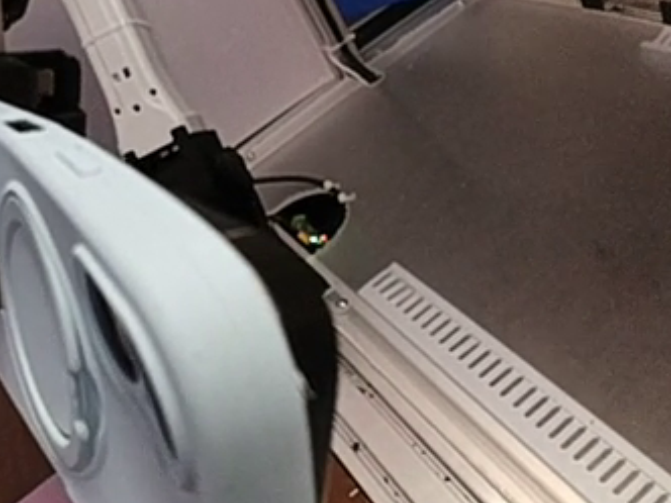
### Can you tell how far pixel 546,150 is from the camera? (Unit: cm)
55.9 cm

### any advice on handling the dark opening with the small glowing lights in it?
Cut the power before reaching in, and avoid touching the parts inside or tugging the nearby cable.

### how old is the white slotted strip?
Can't tell its age from a photo.

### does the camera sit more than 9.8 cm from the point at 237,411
No

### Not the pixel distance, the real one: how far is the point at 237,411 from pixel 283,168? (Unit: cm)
67.4 cm

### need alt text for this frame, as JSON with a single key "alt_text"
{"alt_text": "Close view of a pale rounded housing in front of a grey panel with a white slotted strip and a dark opening with small lights inside"}

